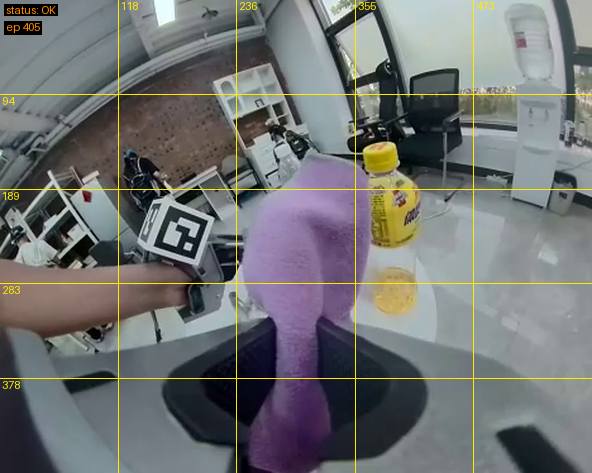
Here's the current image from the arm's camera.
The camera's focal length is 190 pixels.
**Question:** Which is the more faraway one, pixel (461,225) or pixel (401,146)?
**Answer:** From the camera's viewpoint, the farther of pixel (461,225) and pixel (401,146) is pixel (401,146).

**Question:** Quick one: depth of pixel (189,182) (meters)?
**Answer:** In camera coordinates, pixel (189,182) has a depth of 2.54 meters.

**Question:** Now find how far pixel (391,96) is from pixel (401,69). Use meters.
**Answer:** A string stretched from pixel (401,69) to pixel (391,96) would measure 0.64 meters.

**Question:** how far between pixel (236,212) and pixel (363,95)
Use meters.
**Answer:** The estimated distance from pixel (363,95) to pixel (236,212) is 2.63 meters.

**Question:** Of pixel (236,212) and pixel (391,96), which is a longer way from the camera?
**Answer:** Seen from the camera, of pixel (236,212) and pixel (391,96) the further one is pixel (236,212).

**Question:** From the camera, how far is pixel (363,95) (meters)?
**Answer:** The picture puts pixel (363,95) at a depth of 2.25 meters.

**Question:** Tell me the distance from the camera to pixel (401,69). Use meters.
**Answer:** In camera coordinates, pixel (401,69) has a depth of 1.50 meters.

